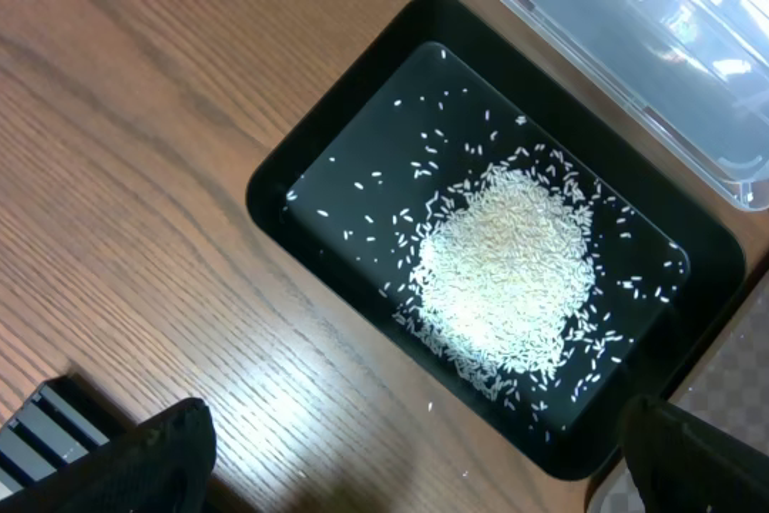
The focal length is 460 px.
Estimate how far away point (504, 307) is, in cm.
31.1
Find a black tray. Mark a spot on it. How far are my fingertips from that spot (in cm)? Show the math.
Where the fingertips would meet: pixel (410, 421), depth ≈ 9.5 cm
Black tray: pixel (437, 56), depth ≈ 32.4 cm
Ahead = object depth - fingertip depth = 32.4 - 9.5 = 22.9 cm
Right of the fingertips ≈ 1.7 cm
Down from the fingertips ≈ -17.5 cm
Straight-line distance = √(ahead² + right² + down²) = √(22.9² + 1.7² + (-17.5)²) = 28.9 cm
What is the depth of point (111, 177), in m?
0.309
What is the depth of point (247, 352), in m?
0.305
